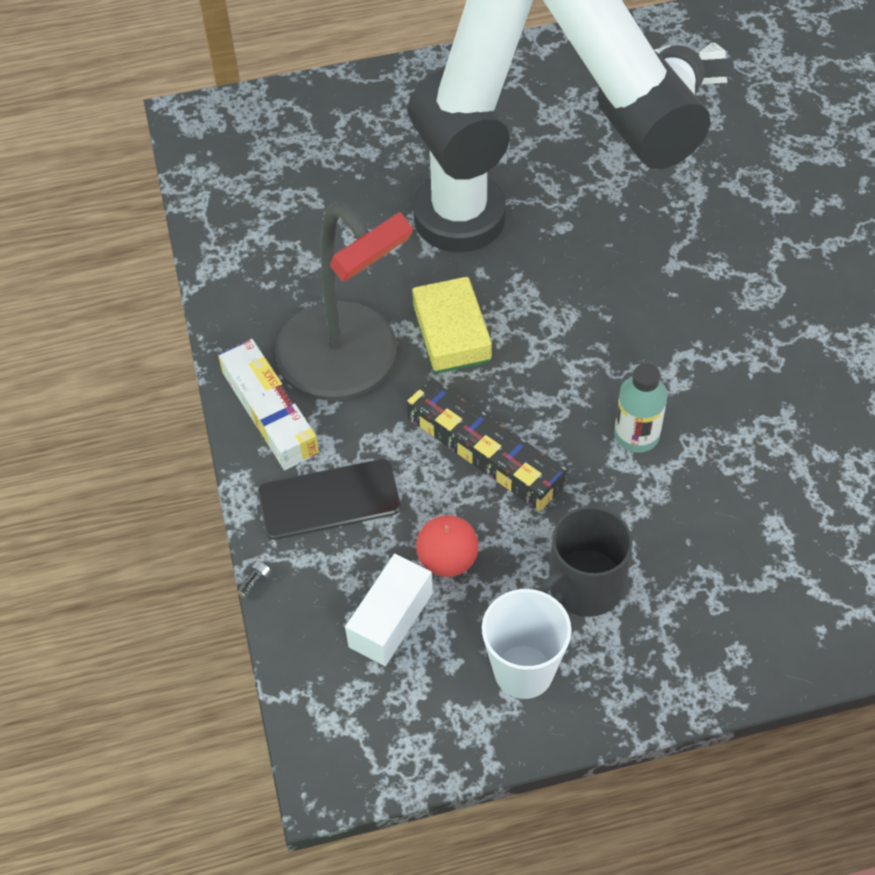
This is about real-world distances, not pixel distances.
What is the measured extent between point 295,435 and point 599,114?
2.264 feet

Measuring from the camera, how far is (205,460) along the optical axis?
2.64 meters

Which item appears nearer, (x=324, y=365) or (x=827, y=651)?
(x=827, y=651)

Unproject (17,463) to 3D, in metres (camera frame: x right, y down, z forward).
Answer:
(-0.799, 0.049, 2.647)

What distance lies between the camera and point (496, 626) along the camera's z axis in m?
1.44

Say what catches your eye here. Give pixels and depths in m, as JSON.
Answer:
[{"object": "bolt", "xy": [255, 577], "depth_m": 1.533}, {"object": "mug", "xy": [589, 552], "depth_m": 1.553}]

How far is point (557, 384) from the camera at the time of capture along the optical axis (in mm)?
1691

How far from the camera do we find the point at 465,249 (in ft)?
5.93

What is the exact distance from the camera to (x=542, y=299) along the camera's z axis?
1767 mm

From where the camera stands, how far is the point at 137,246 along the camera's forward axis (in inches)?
116.31

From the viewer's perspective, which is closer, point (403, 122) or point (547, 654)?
point (547, 654)

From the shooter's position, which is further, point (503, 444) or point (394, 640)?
point (503, 444)

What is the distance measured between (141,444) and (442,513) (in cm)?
121.8

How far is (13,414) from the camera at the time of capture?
2.71 meters

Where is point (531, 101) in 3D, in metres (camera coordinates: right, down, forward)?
(0.133, -0.477, 1.974)

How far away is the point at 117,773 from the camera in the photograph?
2294 mm

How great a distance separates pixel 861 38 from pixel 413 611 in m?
1.14

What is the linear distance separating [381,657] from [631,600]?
0.921ft
